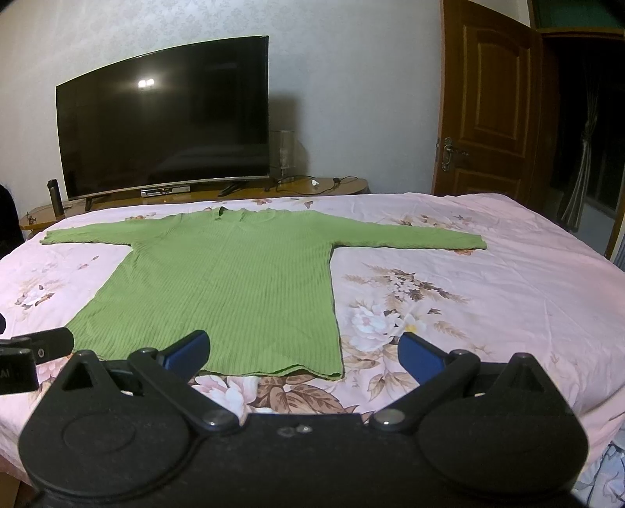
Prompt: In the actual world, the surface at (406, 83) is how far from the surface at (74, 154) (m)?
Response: About 1.872 meters apart.

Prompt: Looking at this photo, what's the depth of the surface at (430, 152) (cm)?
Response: Somewhere near 153.2 centimeters.

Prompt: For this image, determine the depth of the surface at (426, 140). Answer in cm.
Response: About 149.3 centimeters.

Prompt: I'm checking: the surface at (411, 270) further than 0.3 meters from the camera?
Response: yes

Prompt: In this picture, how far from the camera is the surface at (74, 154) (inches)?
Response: It's roughly 44.1 inches from the lens.

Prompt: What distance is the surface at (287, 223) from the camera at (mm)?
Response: Its depth is about 692 millimeters.

